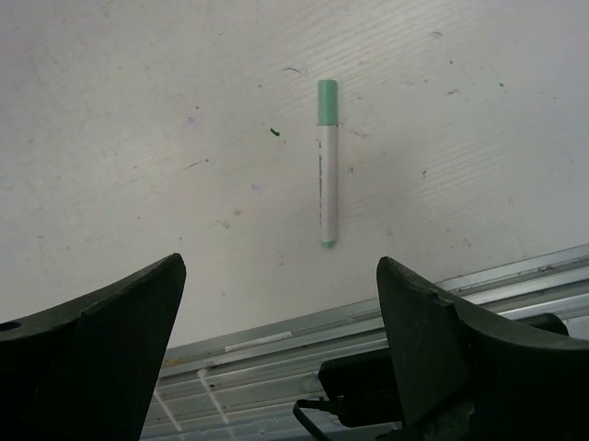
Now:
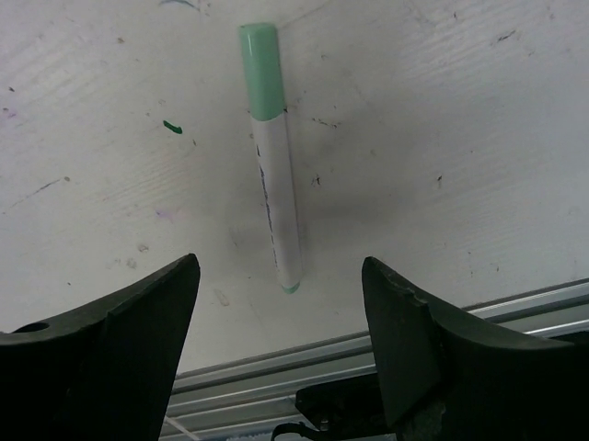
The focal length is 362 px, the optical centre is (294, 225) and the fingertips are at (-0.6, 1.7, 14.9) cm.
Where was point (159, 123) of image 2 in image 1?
[268, 129]
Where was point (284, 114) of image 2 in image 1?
[336, 127]
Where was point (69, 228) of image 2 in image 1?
[196, 194]
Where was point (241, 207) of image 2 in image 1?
[303, 186]
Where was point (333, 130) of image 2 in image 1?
[362, 139]
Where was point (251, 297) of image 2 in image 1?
[299, 258]
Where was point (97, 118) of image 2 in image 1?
[235, 125]
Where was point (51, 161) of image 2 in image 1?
[202, 149]
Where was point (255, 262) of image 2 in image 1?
[306, 228]
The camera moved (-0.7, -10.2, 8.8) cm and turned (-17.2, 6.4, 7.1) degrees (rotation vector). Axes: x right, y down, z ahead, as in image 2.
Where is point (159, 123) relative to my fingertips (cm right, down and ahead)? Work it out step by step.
In image 1: (268, 129)
Lens distortion: small
Corrected for the turn = (268, 129) rotated by (17.2, -6.4, -7.1) degrees = (199, 3)
Shift in y = 3 - 123 = -120 px
Pixels from centre = 3 - 225 = -222 px
Depth = (focal length × move down - pixels from centre × move ahead) / shift = (362 × (-10.2) - (-222) × 8.8) / (-120) = (-3692.4 - (-1953.6)) / (-120) = -1738.8 / (-120) = 14.5 cm
Right of the camera = (x - centre x) × depth / focal length = (159 - 294) × 14.5 / 362 = -5.4 cm
Down from the camera = (y - centre y) × depth / focal length = (123 - 225) × 14.5 / 362 = -4.1 cm
From the fingertips = (right, down, depth) - fingertips = (-5.4, -4.1, 14.5) - (-0.6, 1.7, 14.9) = (-4.8, -5.8, -0.4) cm
Is that point where the fingertips would close? no
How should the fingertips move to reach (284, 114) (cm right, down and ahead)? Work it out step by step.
In image 1: (336, 127)
Lens distortion: small
Corrected for the turn = (336, 127) rotated by (17.2, -6.4, -7.1) degrees = (277, -6)
Shift in y = -6 - 114 = -120 px
Pixels from centre = -6 - 225 = -231 px
Depth = (focal length × move down - pixels from centre × move ahead) / shift = (362 × (-10.2) - (-231) × 8.8) / (-120) = (-3692.4 - (-2032.8)) / (-120) = -1659.6 / (-120) = 13.8 cm
Right of the camera = (x - centre x) × depth / focal length = (284 - 294) × 13.8 / 362 = -0.4 cm
Down from the camera = (y - centre y) × depth / focal length = (114 - 225) × 13.8 / 362 = -4.2 cm
From the fingertips = (right, down, depth) - fingertips = (-0.4, -4.2, 13.8) - (-0.6, 1.7, 14.9) = (0.2, -5.9, -1.1) cm
Is that point where the fingertips would close? no
